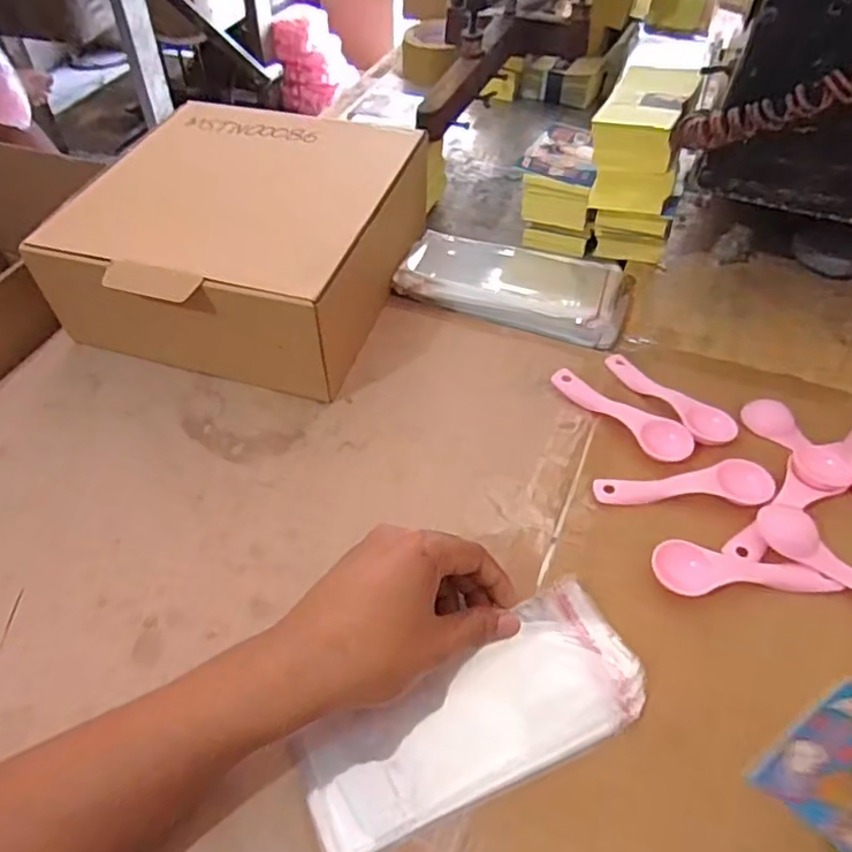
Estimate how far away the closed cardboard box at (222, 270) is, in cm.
56.6
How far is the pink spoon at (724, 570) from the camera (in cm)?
38.9
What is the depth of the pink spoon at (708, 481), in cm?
43.2
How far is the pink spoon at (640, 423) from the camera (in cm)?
47.6
